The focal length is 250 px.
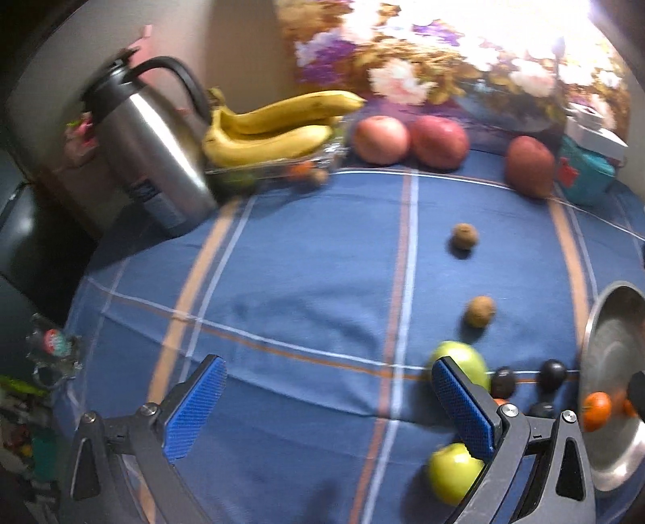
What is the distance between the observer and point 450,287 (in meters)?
0.20

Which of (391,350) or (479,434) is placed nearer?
(479,434)

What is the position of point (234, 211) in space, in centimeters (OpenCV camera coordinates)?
(-12.3, -9.7, 30.5)

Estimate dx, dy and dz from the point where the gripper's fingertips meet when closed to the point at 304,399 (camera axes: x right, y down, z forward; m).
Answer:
(-0.017, 0.057, 0.050)

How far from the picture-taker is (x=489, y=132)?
25.2 cm

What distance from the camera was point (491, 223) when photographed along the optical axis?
219 mm

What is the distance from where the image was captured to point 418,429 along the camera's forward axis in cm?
15.2

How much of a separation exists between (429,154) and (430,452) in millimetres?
310

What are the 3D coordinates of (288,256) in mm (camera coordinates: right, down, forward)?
(-39, -27, 249)

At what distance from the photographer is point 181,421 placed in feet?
0.21

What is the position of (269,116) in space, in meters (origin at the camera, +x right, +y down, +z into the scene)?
(-0.071, -0.209, 0.252)

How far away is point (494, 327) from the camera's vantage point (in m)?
0.17

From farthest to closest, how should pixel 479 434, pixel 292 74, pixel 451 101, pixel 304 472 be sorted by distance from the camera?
pixel 292 74 > pixel 451 101 > pixel 304 472 > pixel 479 434

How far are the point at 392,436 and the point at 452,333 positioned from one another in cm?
9.5

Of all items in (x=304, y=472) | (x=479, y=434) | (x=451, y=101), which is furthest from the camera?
(x=451, y=101)

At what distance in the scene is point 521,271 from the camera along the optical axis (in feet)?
0.62

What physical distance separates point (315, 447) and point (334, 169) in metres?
0.30

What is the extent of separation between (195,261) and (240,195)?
4.48 inches

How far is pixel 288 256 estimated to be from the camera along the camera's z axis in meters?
0.25

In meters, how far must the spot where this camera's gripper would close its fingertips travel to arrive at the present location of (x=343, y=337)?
0.07

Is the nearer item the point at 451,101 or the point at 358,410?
the point at 358,410

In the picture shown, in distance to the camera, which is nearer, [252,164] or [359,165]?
[252,164]

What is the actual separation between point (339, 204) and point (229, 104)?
27.7 centimetres

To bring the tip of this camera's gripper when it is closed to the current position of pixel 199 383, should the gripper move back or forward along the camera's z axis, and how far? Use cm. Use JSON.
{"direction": "back", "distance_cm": 4.8}

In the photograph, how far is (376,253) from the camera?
0.23m

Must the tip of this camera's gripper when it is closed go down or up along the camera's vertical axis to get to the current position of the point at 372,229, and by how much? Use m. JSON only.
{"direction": "up", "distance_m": 0.090}

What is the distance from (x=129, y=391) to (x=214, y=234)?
0.23m
